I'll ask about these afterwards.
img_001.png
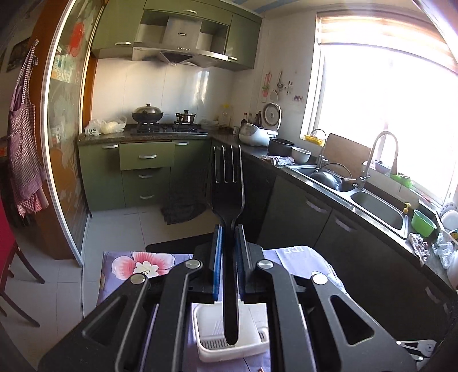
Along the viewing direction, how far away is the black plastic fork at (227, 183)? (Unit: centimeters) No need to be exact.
13
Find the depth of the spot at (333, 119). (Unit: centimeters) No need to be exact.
122
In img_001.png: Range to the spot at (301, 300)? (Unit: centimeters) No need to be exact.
6
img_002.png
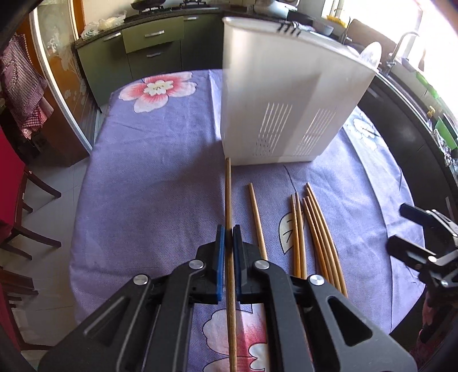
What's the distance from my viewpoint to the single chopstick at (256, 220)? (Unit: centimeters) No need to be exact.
18
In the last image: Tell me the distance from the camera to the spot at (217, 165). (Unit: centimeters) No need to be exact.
21
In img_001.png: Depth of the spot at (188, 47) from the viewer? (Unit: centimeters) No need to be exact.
121
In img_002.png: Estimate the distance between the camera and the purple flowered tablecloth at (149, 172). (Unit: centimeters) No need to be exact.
20
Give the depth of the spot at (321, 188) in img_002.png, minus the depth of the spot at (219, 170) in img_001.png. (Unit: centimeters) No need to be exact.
7
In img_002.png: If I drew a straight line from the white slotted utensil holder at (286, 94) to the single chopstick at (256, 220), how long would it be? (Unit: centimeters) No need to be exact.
12
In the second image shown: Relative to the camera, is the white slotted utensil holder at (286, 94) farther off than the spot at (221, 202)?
no
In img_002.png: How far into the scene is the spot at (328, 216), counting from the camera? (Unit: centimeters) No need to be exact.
19
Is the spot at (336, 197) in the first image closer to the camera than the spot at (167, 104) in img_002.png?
no
